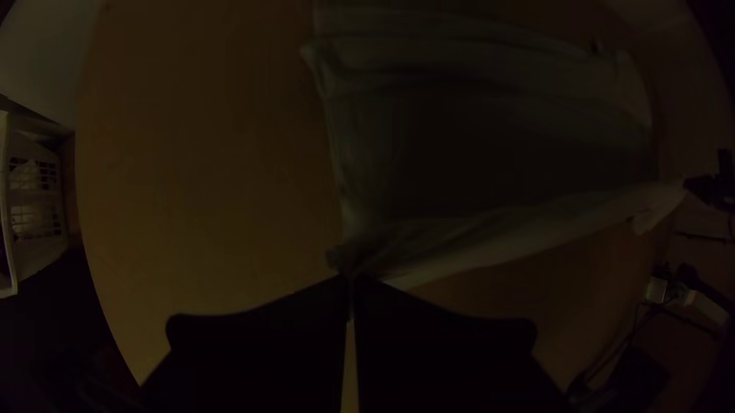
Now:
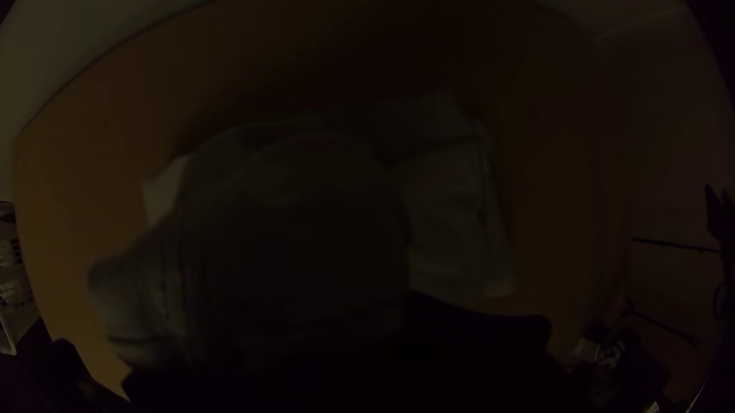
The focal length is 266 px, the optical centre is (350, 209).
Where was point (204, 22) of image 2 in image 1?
out of view
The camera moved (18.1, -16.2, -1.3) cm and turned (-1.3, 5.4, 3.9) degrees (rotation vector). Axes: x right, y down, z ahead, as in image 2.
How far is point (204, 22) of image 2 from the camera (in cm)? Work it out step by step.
In image 1: out of view, so can't triangulate
Depth: about 20.9 cm
